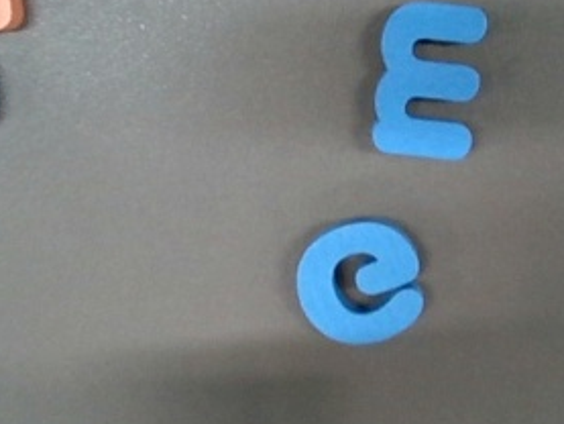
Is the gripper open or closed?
The gripper isn't visible in this photo, so I can't tell whether it is open or closed.

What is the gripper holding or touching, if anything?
Nothing that can be seen

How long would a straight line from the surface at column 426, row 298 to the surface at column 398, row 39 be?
6.6 cm

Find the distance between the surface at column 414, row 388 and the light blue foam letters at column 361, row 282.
3.4 cm

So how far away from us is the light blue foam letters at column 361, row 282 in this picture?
19.9 cm

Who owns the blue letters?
I can't tell from the photo who owns the blue letters.

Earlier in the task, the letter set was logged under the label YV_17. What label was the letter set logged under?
The letter set was logged under the label YV_17.

